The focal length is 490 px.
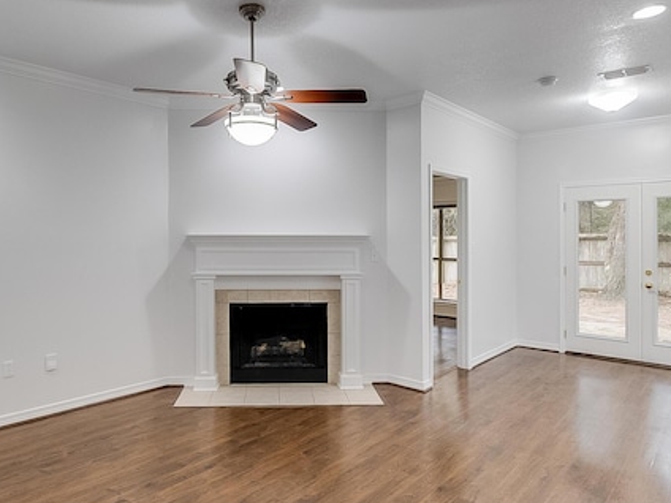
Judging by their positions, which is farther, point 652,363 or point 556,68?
point 652,363

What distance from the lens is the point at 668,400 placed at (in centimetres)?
457

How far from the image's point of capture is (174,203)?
457 centimetres

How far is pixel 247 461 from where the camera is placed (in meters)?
3.12

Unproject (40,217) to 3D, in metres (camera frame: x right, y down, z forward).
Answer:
(-2.34, -0.27, 3.69)

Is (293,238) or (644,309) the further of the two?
(644,309)

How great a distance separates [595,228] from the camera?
6131 millimetres

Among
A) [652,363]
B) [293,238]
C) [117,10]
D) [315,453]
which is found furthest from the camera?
[652,363]

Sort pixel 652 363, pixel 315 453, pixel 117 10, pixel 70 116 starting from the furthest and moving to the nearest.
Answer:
pixel 652 363
pixel 70 116
pixel 315 453
pixel 117 10

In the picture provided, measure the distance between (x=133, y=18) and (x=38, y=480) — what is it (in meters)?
2.82

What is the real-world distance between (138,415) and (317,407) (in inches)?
57.9

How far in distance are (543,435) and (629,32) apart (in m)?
2.80

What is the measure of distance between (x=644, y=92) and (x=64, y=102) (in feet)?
16.7

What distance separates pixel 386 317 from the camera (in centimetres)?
488

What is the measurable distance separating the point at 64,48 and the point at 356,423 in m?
3.48

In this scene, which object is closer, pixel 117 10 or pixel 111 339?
pixel 117 10

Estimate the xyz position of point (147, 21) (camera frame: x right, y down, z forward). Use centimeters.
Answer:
(-115, -140, 290)

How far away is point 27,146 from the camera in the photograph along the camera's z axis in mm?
3623

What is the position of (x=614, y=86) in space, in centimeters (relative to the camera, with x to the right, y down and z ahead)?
(238, -142, 448)

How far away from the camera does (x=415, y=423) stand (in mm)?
3885

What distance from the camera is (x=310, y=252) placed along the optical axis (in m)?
4.67

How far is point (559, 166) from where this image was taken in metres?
6.30

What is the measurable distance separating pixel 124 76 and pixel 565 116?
4558mm
